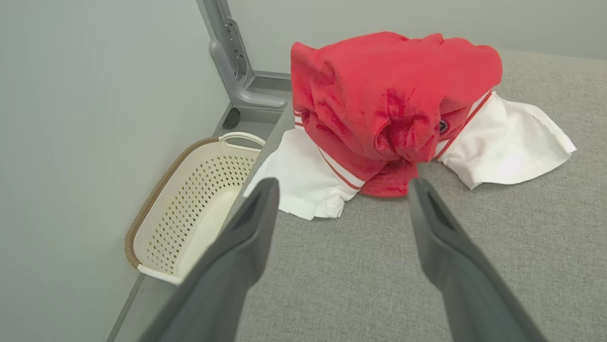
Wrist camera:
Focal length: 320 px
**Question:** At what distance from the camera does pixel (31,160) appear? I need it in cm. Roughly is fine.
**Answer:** 42 cm

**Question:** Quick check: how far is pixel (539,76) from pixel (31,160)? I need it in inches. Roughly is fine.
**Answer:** 26 in

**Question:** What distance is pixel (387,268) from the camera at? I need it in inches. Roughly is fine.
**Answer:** 11 in

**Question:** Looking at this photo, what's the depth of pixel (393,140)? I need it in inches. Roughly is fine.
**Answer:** 10 in

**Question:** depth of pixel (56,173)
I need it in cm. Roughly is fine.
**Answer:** 46 cm

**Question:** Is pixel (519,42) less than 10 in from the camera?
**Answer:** nope

